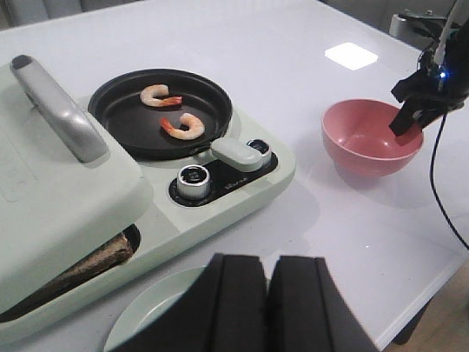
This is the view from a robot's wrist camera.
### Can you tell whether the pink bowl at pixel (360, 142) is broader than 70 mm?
Yes.

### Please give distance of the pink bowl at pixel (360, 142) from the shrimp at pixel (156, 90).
291 mm.

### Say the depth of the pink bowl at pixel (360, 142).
612 mm.

